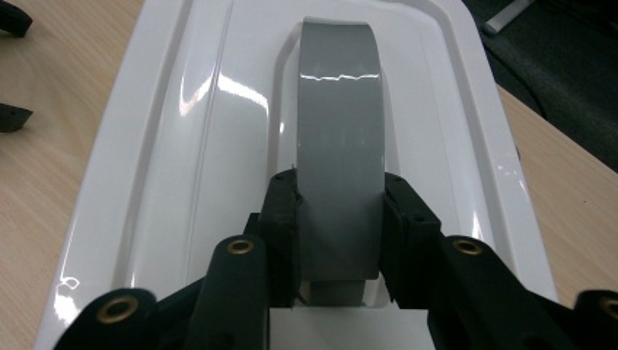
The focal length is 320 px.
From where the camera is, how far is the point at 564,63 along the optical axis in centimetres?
147.9

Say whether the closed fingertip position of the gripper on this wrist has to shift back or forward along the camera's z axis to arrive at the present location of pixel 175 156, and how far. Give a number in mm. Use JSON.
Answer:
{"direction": "forward", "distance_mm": 40}

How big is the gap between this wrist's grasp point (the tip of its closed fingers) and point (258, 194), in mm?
59

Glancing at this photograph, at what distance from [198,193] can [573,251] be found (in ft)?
1.09

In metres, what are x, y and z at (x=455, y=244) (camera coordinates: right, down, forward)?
(0.034, 0.016, 0.073)

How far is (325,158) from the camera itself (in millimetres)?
92

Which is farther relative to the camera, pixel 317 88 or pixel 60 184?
pixel 60 184

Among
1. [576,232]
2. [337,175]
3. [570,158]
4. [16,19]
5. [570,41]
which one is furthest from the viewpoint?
[570,41]

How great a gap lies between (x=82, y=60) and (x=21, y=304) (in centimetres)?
19.3

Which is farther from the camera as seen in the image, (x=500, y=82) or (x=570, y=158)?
(x=500, y=82)

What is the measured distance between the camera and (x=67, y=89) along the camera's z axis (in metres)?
0.26

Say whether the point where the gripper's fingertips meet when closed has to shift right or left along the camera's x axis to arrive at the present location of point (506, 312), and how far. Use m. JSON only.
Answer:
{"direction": "right", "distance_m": 0.024}

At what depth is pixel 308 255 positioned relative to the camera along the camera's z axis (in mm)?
94

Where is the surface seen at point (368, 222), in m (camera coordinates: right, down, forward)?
(0.018, 0.014, 0.093)

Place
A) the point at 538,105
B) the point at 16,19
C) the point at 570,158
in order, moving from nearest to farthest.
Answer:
1. the point at 16,19
2. the point at 570,158
3. the point at 538,105

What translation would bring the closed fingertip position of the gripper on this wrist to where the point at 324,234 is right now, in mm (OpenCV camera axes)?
(-4, 9, -19)

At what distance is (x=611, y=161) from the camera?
4.150ft

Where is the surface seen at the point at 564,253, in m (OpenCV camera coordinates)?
(0.235, 0.070, 0.286)

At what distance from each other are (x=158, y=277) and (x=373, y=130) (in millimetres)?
94

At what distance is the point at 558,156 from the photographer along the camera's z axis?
1.103 feet

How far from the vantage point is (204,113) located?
6.66 inches

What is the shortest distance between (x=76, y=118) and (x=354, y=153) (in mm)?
251

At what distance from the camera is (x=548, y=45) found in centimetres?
150.8

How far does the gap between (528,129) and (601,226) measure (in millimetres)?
117

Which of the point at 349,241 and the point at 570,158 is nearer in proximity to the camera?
the point at 349,241

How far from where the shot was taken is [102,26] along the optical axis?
0.29 metres
